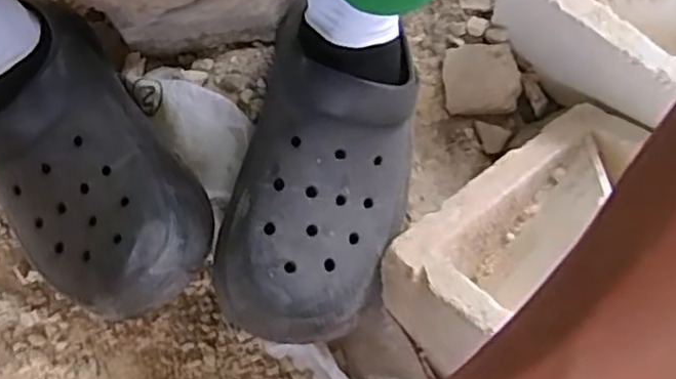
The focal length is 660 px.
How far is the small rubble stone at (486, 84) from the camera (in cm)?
51.8
